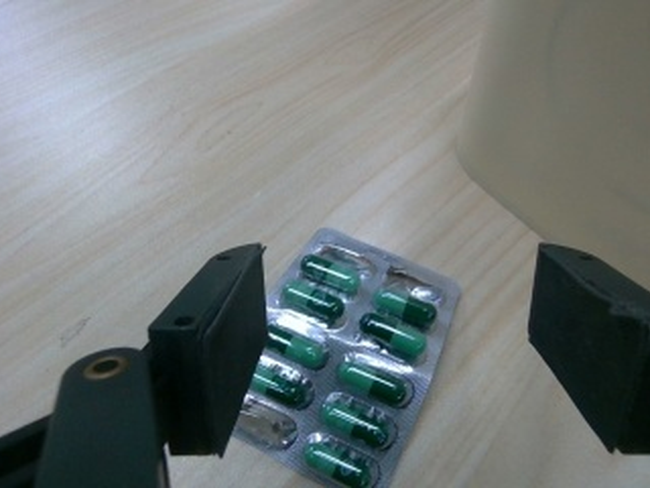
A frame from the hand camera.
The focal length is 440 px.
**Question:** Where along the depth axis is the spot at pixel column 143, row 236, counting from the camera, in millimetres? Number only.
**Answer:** 173

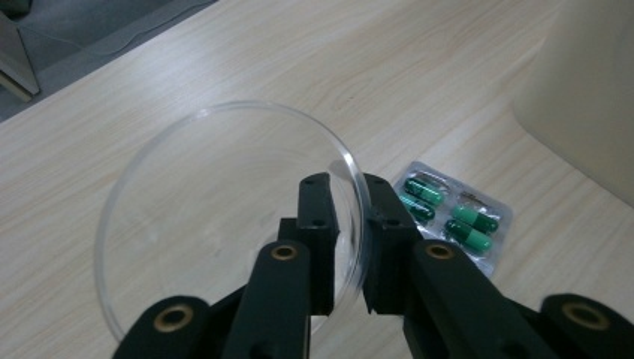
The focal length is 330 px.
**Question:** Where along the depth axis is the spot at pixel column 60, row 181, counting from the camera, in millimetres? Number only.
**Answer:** 215

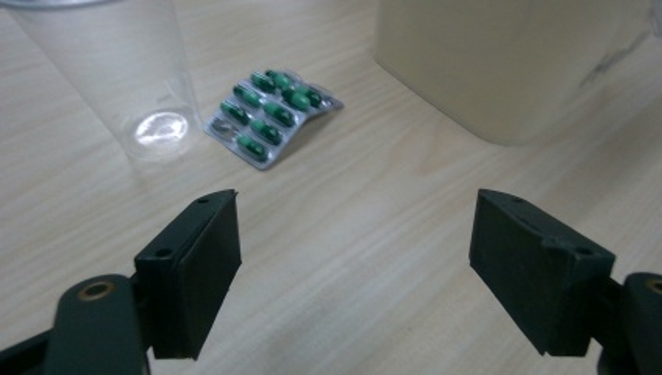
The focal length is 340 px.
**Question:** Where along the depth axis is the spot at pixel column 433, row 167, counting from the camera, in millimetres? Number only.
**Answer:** 203

